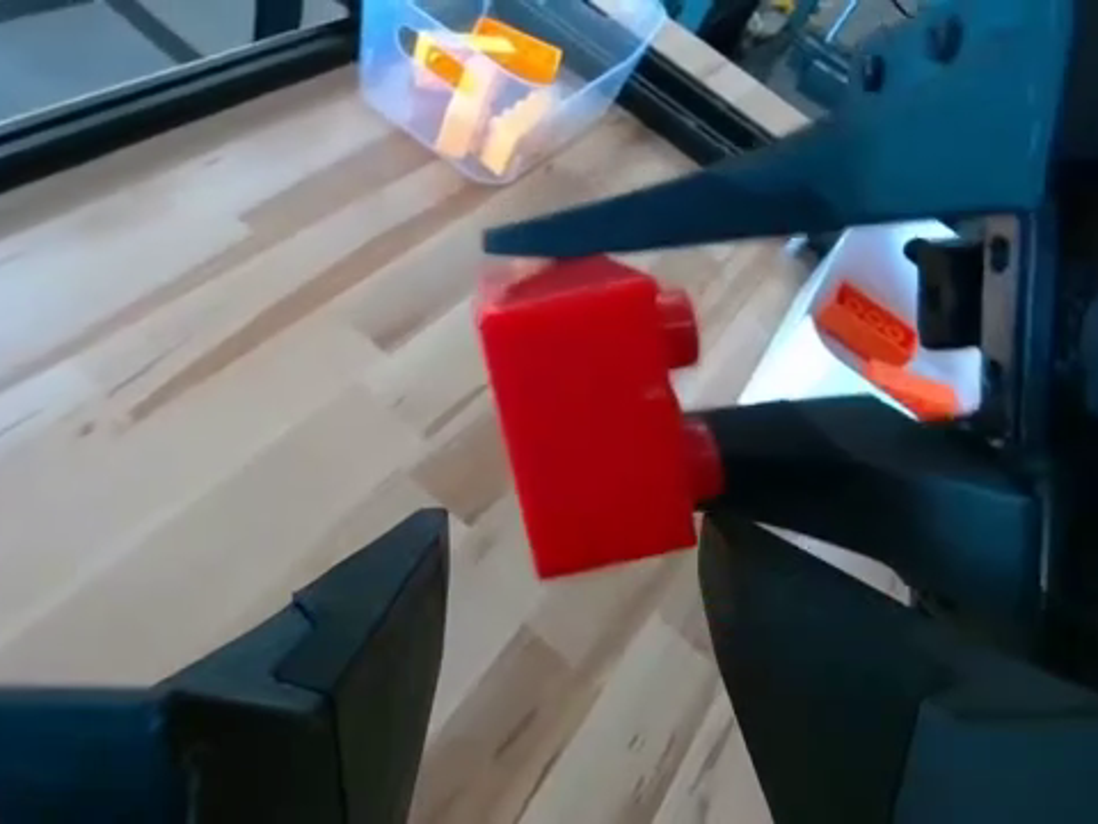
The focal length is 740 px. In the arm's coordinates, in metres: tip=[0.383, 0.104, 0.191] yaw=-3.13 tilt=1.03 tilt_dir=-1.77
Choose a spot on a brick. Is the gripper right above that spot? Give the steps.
Brick: pixel (589, 413)
Going straight down, the gripper lands at: (588, 548)
Gap right in the image ≈ -0.007 m
Gap up in the image ≈ 0.010 m
Image right, in the arm's axes = (cos(yaw), sin(yaw)) = (cos(-3.13), sin(-3.13)) = (-1.000, -0.012)
Image up, in the arm's axes = (-sin(yaw), cos(yaw)) = (0.012, -1.000)
Move = gap right × image right + gap up × image up = -0.007 × (-1.000, -0.012) + 0.010 × (0.012, -1.000) = (0.007, -0.010) m
Target = tip + move = (0.383, 0.104) + (0.007, -0.010) = (0.390, 0.094) m
Distance to move = √(0.007² + (-0.010)²) = 0.012 m
Lined up (within 0.02 m)? 0.012 < 0.02, so yes
